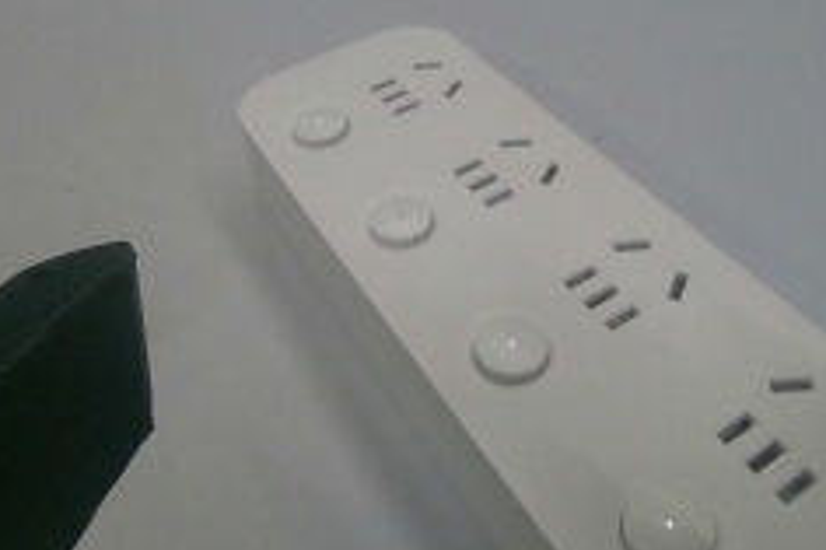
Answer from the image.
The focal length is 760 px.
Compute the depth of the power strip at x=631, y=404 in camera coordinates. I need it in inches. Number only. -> 5.3
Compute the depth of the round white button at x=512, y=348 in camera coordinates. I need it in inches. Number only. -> 5.6
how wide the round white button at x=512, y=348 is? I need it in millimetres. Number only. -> 14
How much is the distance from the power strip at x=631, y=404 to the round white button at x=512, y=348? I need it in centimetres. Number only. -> 2.3
